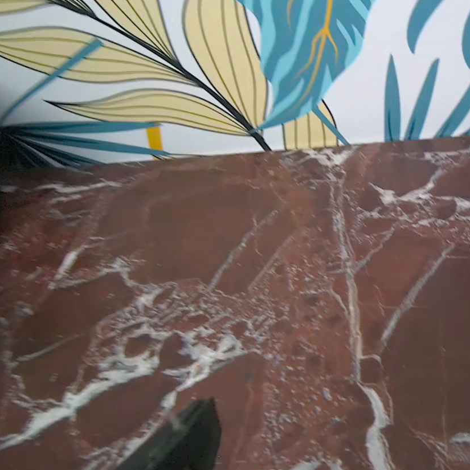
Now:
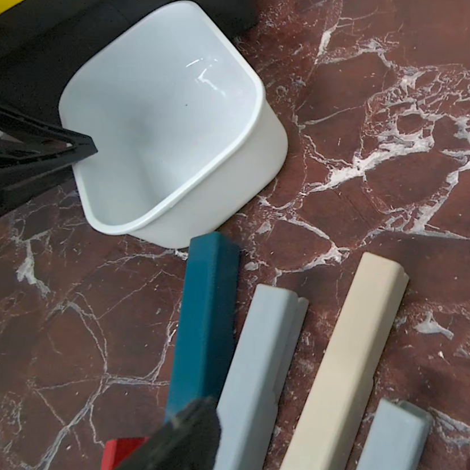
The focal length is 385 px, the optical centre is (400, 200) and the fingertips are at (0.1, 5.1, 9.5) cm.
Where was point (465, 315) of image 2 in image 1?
out of view
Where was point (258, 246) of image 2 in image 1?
out of view
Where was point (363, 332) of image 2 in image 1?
out of view
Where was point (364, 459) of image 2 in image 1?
out of view
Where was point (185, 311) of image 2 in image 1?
out of view
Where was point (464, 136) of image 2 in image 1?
[188, 352]
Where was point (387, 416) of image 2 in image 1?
out of view
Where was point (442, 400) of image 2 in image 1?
out of view
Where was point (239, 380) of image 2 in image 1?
out of view
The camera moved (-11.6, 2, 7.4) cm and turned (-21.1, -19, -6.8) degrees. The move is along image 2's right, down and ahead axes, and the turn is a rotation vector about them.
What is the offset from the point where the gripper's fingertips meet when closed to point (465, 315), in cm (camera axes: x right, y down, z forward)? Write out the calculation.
Match in image 1: out of view, so can't triangulate
Depth ≈ 24.9 cm
Right of the camera ≈ 4.2 cm
Down from the camera ≈ 6.9 cm
From the fingertips = (right, down, depth) − fingertips = (4.2, 6.9, 24.9) − (0.1, 5.1, 9.5) = (4.1, 1.8, 15.4) cm
Would the fingertips close on that exact spot? no
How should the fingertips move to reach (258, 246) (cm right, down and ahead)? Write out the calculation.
Match in image 1: out of view, so can't triangulate
Depth ≈ 32.1 cm
Right of the camera ≈ -11.8 cm
Down from the camera ≈ 3.6 cm
From the fingertips = (right, down, depth) − fingertips = (-11.8, 3.6, 32.1) − (0.1, 5.1, 9.5) = (-11.9, -1.5, 22.6) cm
Would the fingertips close on that exact spot? no
